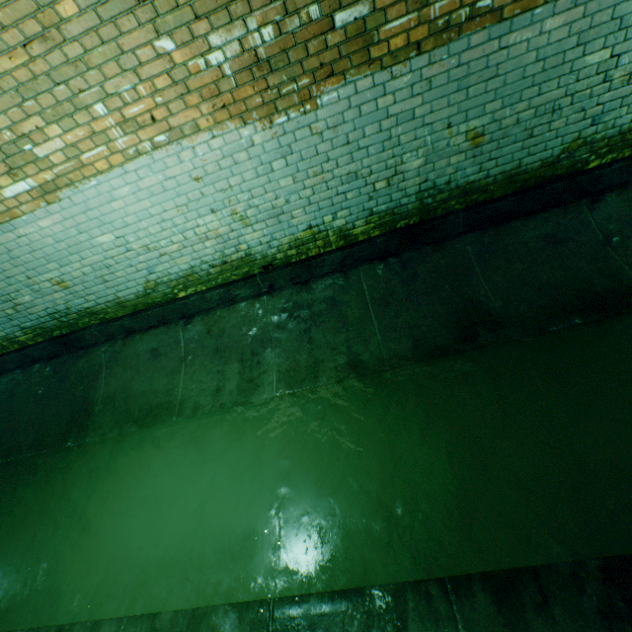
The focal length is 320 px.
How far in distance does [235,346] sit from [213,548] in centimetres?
207

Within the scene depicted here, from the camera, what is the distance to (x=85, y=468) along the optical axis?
12.4 ft

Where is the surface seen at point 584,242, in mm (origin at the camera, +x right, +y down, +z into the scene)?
(2840, -779, 3348)

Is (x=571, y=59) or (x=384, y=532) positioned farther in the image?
(x=571, y=59)

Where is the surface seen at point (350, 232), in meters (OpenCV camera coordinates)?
(0.40, -0.99, 3.74)

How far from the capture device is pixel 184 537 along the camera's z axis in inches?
114

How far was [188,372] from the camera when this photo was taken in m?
4.04

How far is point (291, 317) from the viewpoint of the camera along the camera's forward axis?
3.94m

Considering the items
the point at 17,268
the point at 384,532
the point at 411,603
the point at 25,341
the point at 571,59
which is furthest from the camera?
the point at 25,341

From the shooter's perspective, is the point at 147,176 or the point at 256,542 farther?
the point at 147,176

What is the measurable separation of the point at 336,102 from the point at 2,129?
2855mm

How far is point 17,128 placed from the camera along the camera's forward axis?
8.82 feet

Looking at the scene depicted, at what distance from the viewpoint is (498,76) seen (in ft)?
8.97

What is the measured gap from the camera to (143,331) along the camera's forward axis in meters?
4.42

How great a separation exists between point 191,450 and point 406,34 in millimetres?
4359

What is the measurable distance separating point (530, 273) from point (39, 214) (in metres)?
5.20

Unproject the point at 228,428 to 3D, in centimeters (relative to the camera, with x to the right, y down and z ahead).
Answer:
(-98, 125, 353)

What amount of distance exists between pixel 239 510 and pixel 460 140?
161 inches

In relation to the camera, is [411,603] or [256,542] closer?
[411,603]

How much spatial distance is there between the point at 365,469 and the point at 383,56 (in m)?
3.48

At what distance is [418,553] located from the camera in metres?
2.32

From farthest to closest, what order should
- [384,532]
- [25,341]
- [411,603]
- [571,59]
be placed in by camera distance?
[25,341] → [571,59] → [384,532] → [411,603]

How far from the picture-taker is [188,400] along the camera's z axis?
3.79 metres
